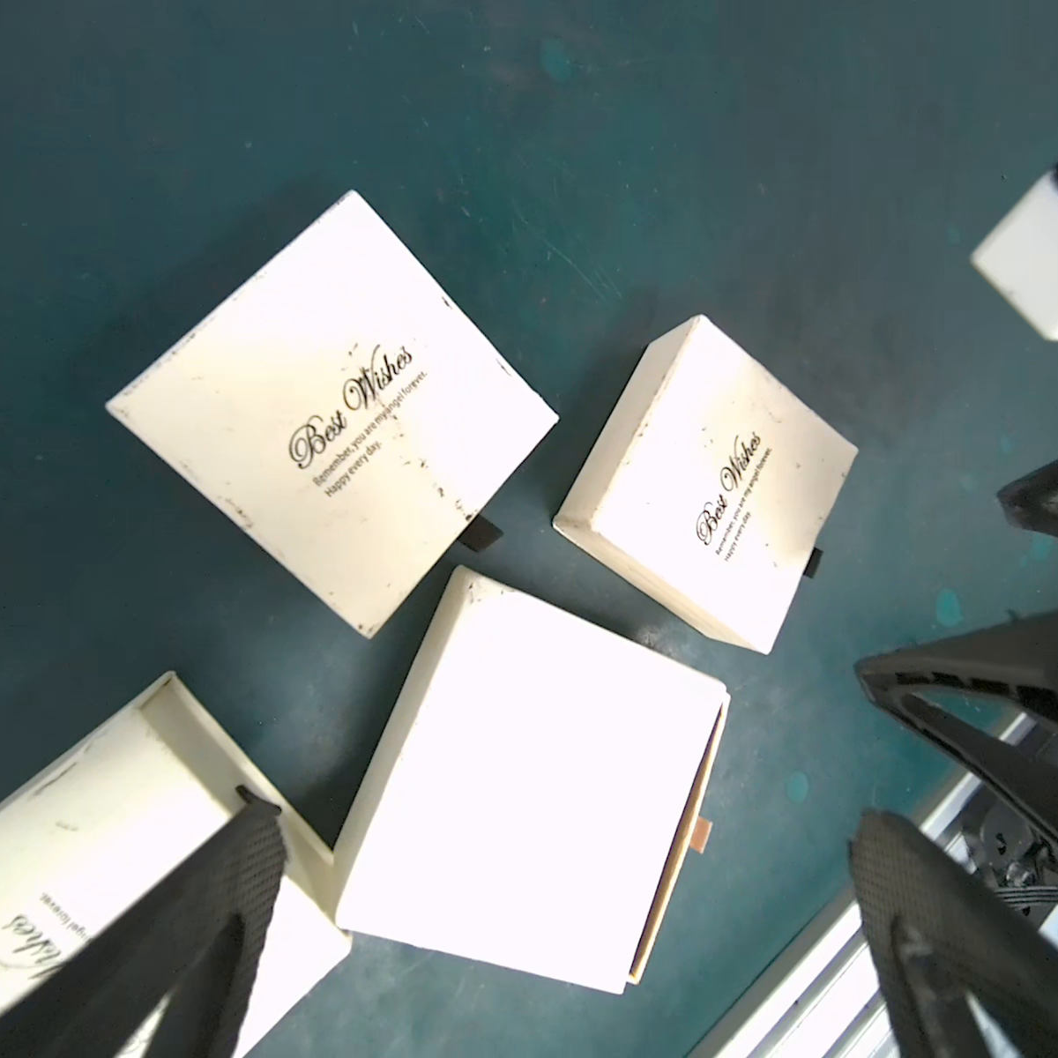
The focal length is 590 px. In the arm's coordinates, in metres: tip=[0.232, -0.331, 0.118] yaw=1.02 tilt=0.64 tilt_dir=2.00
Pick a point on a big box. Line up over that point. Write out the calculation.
Big box: pixel (537, 780)
Going straight down, the gripper lands at: (478, 728)
Offset right in the picture ≈ 0.016 m
Offset up in the picture ≈ -0.015 m
Picture right, in the arm's axes = (cos(yaw), sin(yaw)) = (cos(1.02), sin(1.02)) = (0.523, 0.852)
Picture up, in the arm's axes = (-sin(yaw), cos(yaw)) = (-0.852, 0.523)
Move = offset right · picture right + offset up · picture up = 0.016 · (0.523, 0.852) + (-0.015) · (-0.852, 0.523) = (0.021, 0.006) m
New position = tip + move = (0.232, -0.331) + (0.021, 0.006) = (0.253, -0.325) m
Distance to move = √(0.021² + 0.006²) = 0.022 m
Already lined up (within 0.02 m)? 0.022 ≥ 0.02, so no
